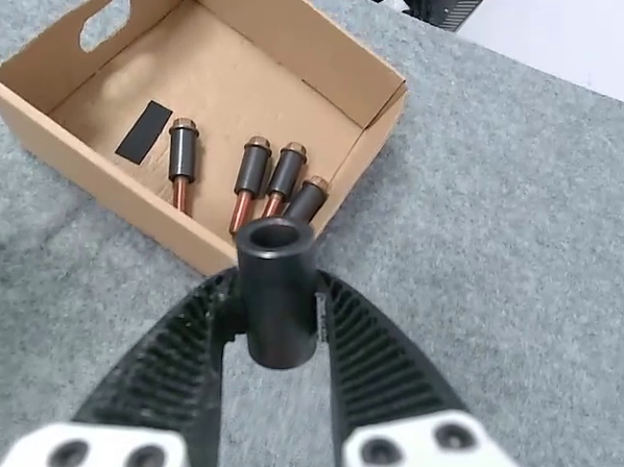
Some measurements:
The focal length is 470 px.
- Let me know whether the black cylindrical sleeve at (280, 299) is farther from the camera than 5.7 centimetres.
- yes
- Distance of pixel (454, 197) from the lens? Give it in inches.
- 15.7 inches
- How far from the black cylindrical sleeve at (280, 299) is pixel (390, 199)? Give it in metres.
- 0.272 metres
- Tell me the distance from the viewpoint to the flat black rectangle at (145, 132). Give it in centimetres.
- 32.7 centimetres
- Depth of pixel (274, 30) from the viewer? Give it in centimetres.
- 35.1 centimetres
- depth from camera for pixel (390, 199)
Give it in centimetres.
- 38.0 centimetres
